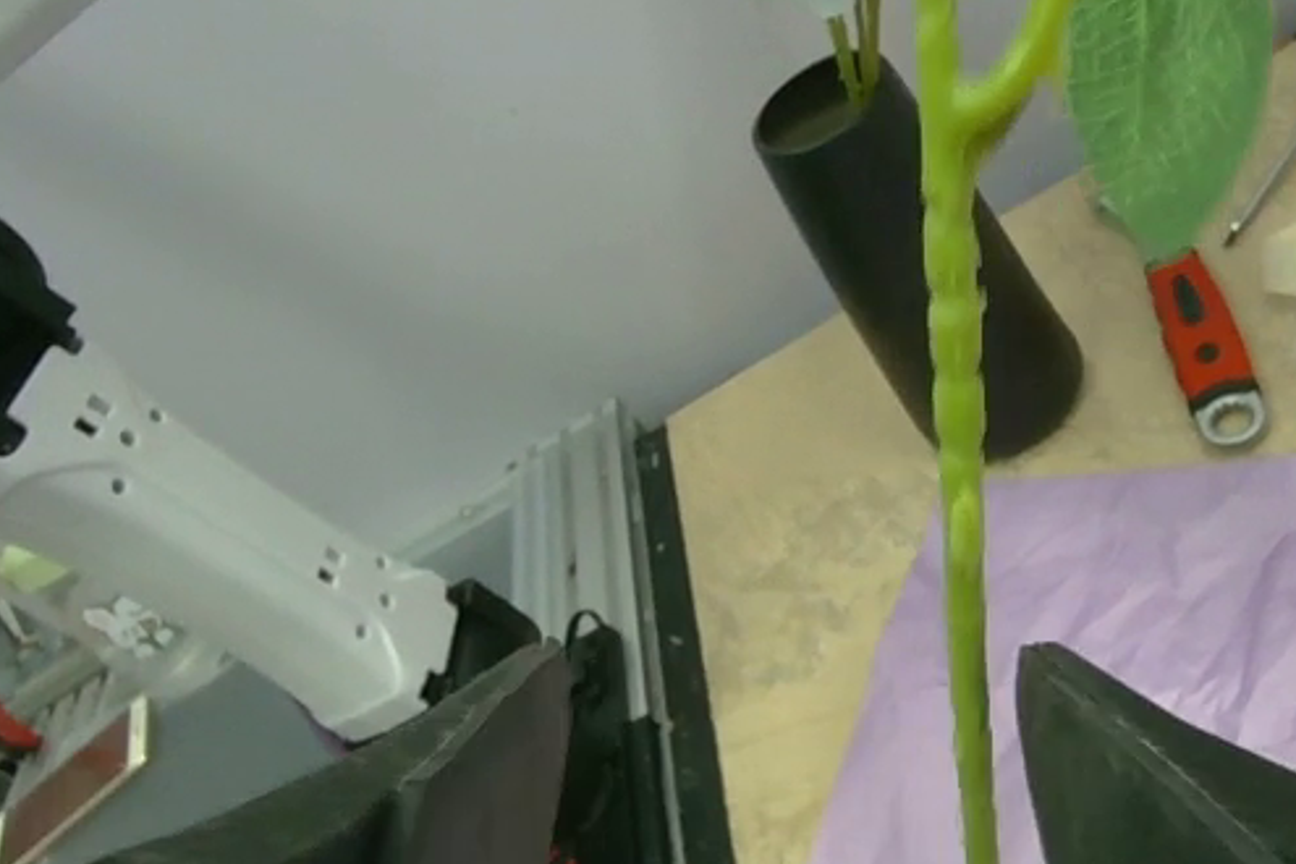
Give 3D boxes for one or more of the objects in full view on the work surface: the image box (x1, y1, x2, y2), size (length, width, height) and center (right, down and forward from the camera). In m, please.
red box cutter: [1147, 249, 1267, 450], [0.118, 0.035, 0.015], [0.278, -0.039, 0.535] m

